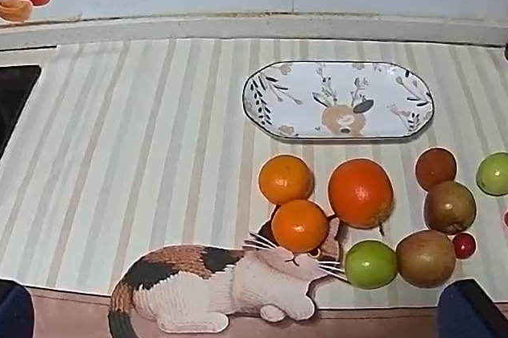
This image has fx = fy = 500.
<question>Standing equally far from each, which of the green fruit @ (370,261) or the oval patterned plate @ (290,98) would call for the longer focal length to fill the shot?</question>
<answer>the green fruit</answer>
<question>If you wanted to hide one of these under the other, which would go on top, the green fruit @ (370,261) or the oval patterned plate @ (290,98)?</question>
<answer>the oval patterned plate</answer>
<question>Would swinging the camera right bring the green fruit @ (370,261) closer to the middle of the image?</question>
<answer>yes</answer>
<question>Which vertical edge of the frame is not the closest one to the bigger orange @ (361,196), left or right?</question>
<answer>left</answer>
